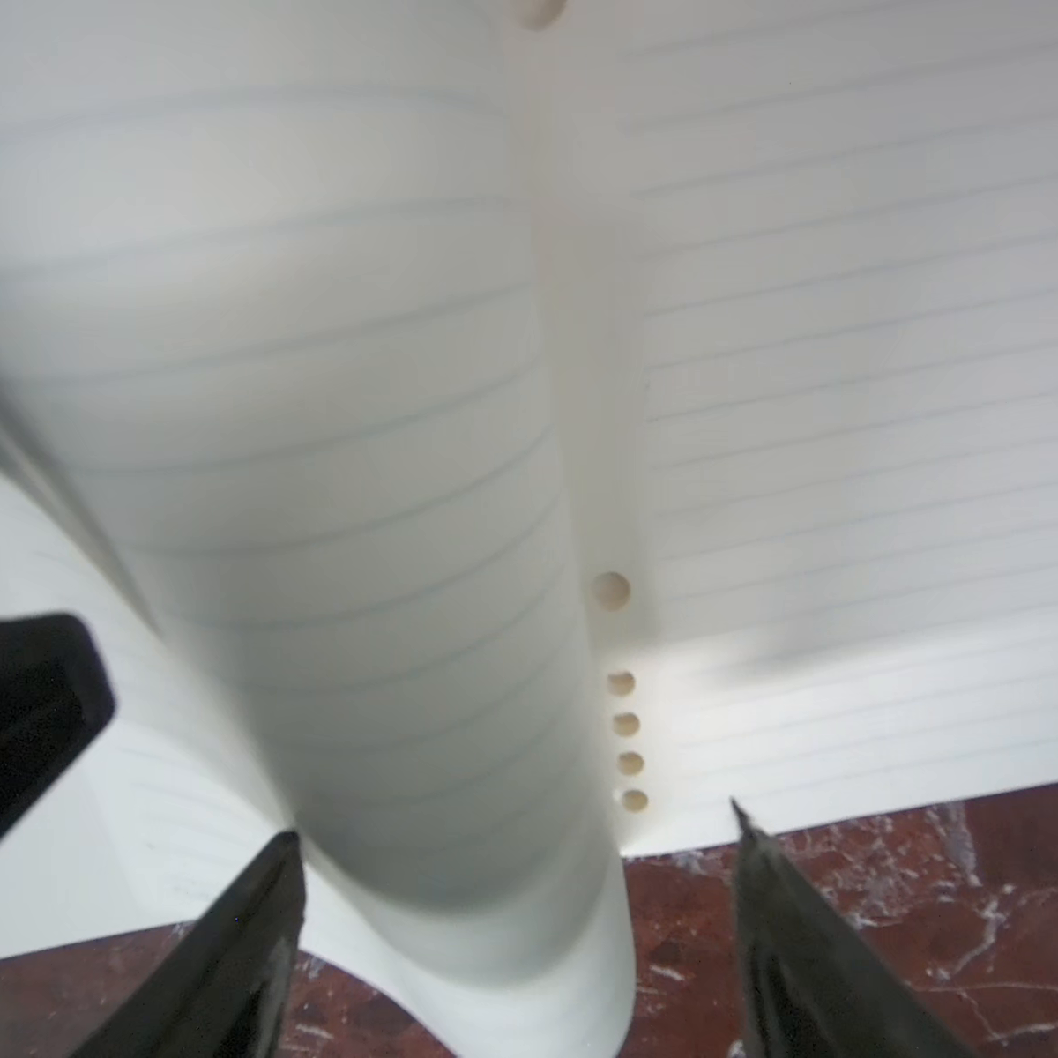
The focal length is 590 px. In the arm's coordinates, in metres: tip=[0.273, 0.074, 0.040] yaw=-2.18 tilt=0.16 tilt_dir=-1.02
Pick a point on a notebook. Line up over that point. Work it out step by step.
Notebook: pixel (610, 420)
Where the gripper would land: (511, 734)
Error right in the picture ≈ 0.017 m
Error up in the picture ≈ 0.062 m
Picture right, in the arm's axes = (cos(yaw), sin(yaw)) = (cos(-2.18), sin(-2.18)) = (-0.572, -0.820)
Picture up, in the arm's axes = (-sin(yaw), cos(yaw)) = (0.820, -0.572)
Move = error right * picture right + error up * picture up = 0.017 * (-0.572, -0.820) + 0.062 * (0.820, -0.572) = (0.041, -0.049) m
New position = tip + move = (0.273, 0.074) + (0.041, -0.049) = (0.314, 0.025) m
Distance to move = sqrt(0.041^2 + (-0.049)^2) = 0.064 m
Lined up before the move (within 0.02 m)? 0.064 >= 0.02, so no
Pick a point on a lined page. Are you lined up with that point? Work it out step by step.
Lined page: pixel (1003, 324)
Where the gripper would land: (511, 734)
Error right in the picture ≈ 0.080 m
Error up in the picture ≈ 0.077 m
Picture right, in the arm's axes = (cos(yaw), sin(yaw)) = (cos(-2.18), sin(-2.18)) = (-0.572, -0.820)
Picture up, in the arm's axes = (-sin(yaw), cos(yaw)) = (0.820, -0.572)
Move = error right * picture right + error up * picture up = 0.080 * (-0.572, -0.820) + 0.077 * (0.820, -0.572) = (0.017, -0.110) m
New position = tip + move = (0.273, 0.074) + (0.017, -0.110) = (0.290, -0.036) m
Distance to move = sqrt(0.017^2 + (-0.110)^2) = 0.111 m
Lined up (within 0.02 m)? 0.111 >= 0.02, so no
